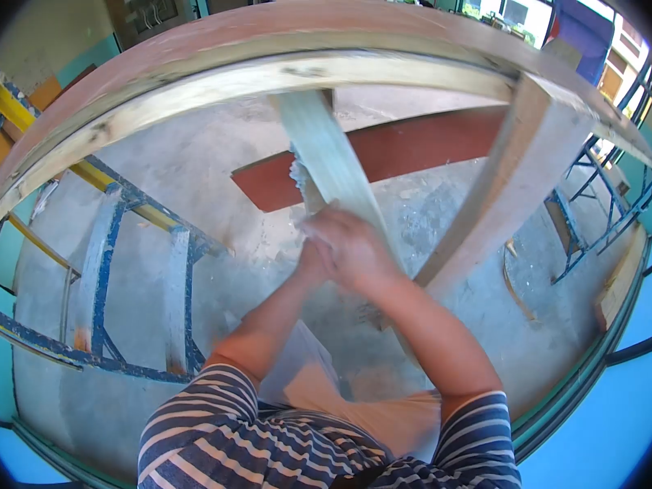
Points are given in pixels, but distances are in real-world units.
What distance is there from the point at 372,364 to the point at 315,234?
2.215ft

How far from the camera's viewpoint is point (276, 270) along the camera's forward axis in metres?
1.00

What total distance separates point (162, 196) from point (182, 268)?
0.75 m

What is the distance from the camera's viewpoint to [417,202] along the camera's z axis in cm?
112.8

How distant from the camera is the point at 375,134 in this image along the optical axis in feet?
1.74

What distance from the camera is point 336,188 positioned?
1.439ft

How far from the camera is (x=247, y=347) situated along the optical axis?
37.5 cm

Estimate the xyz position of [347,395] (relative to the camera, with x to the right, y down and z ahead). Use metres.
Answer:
(0.075, 0.508, 0.731)

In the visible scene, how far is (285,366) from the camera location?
0.54 m

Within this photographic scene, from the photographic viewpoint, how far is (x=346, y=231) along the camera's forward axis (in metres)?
0.28

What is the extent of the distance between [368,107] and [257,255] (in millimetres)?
1215

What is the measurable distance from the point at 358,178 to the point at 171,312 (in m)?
0.65

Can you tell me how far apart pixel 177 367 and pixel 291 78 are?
2.389 feet

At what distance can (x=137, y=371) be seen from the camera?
385 mm

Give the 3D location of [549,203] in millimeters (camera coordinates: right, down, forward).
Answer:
(1168, -216, 896)

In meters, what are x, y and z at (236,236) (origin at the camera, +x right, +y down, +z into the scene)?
(-0.388, -0.035, 1.041)

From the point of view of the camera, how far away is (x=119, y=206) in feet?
1.51
